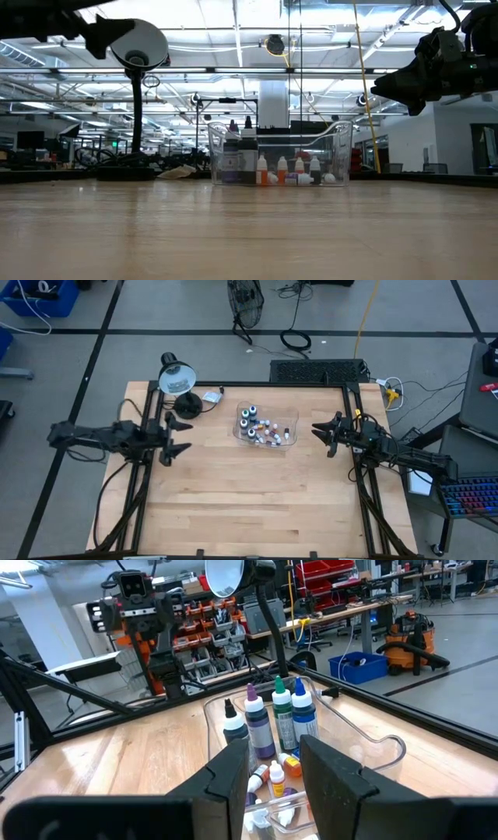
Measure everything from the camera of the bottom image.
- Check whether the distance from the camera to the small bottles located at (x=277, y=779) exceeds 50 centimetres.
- No.
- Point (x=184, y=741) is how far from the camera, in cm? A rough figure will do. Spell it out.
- Fifty-three centimetres.
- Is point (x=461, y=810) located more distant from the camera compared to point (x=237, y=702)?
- No.
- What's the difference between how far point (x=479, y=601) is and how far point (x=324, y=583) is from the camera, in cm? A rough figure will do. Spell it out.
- One hundred thirty-two centimetres.
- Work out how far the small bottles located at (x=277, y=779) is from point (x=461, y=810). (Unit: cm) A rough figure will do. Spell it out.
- Twenty-nine centimetres.
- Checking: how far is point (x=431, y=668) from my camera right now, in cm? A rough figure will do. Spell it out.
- Two hundred sixty-one centimetres.
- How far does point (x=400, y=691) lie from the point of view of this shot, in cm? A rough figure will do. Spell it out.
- Two hundred twenty-nine centimetres.
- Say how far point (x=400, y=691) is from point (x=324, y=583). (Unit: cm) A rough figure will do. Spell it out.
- One hundred ninety-five centimetres.
